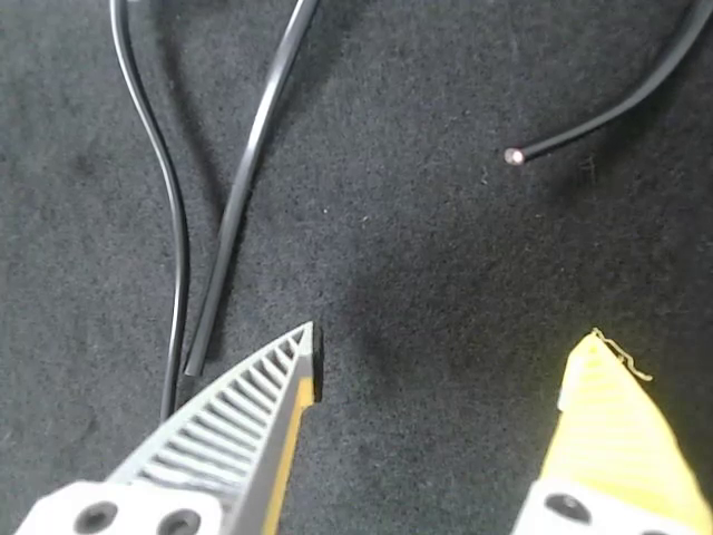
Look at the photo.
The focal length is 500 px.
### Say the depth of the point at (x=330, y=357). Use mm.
Looks like 147 mm.

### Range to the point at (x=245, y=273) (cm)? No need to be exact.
Maybe 15 cm.

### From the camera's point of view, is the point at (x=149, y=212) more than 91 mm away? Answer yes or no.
Yes

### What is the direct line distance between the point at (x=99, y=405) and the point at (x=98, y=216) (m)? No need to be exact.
Roughly 0.06 m.

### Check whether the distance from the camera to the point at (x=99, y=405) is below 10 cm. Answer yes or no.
No

